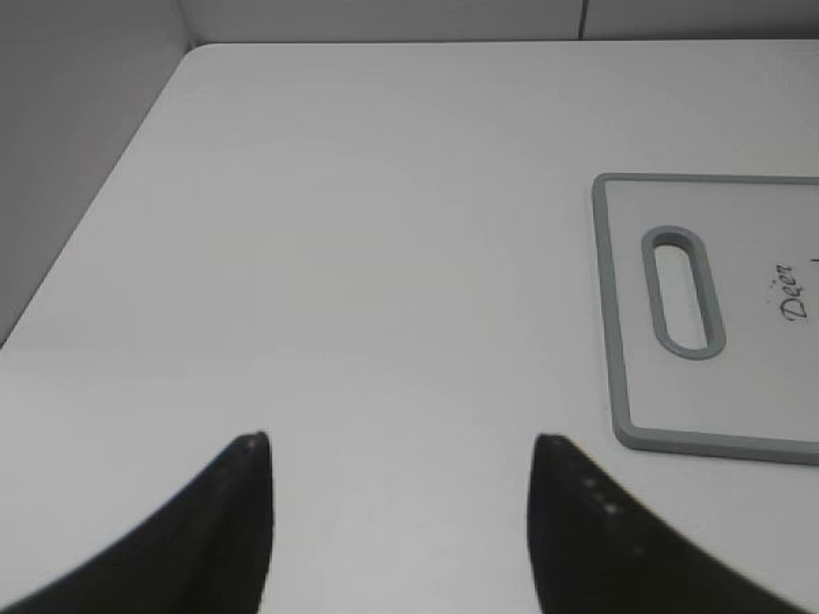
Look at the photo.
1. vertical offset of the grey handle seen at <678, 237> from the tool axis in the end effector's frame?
44 mm down.
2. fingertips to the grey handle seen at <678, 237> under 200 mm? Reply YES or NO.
NO.
